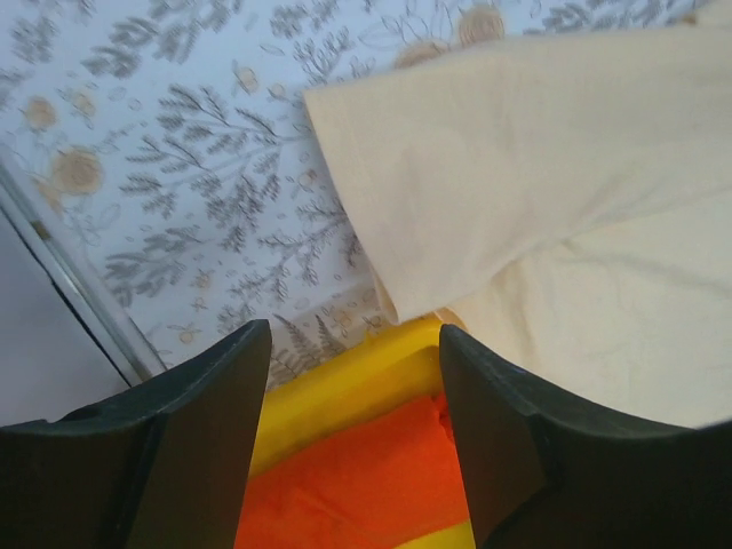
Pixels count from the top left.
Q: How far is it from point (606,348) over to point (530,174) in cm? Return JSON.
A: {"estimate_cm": 13.9}
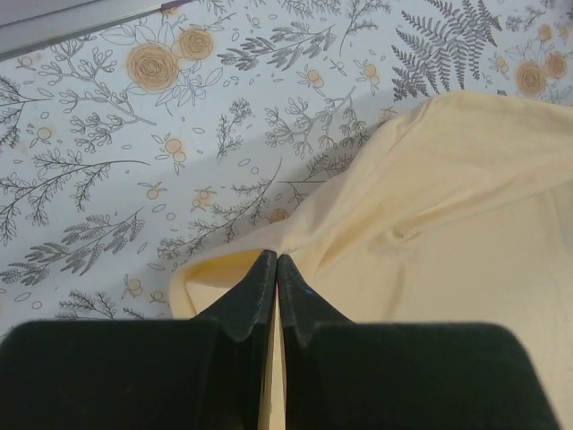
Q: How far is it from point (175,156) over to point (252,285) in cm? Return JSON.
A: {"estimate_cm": 21.0}
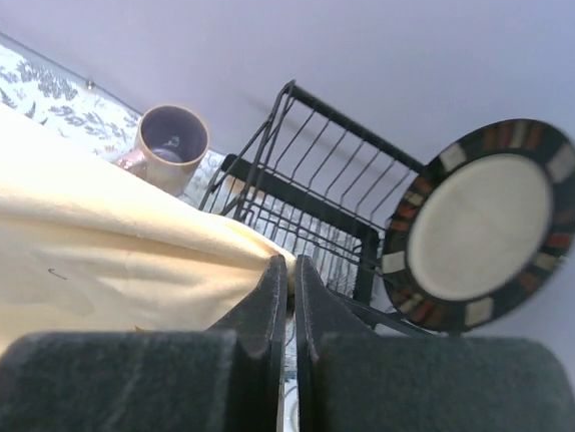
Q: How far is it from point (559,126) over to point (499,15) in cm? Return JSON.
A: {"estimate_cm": 16.0}
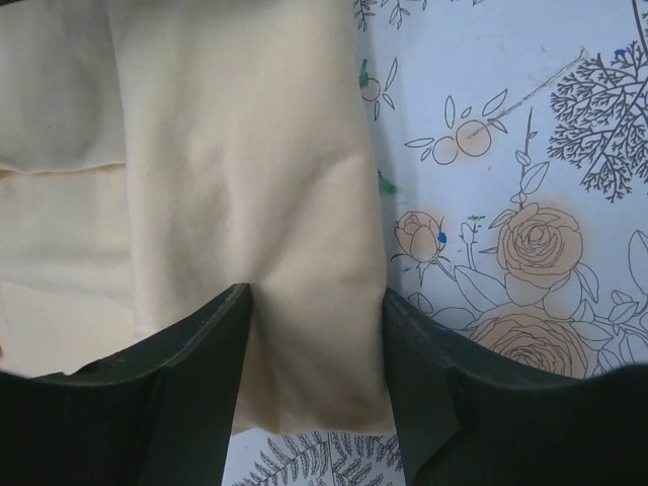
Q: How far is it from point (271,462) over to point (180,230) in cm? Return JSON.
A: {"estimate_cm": 11.0}
